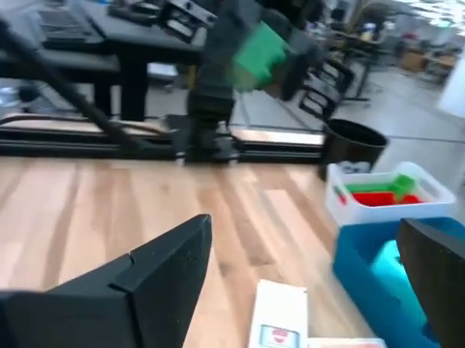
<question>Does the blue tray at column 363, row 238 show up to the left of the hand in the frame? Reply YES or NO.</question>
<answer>NO</answer>
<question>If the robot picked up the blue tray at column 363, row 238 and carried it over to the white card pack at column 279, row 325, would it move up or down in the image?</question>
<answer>down</answer>
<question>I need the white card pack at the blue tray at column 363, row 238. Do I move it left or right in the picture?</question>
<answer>right</answer>
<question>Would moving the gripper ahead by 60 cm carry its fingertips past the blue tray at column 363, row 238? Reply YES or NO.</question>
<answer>YES</answer>
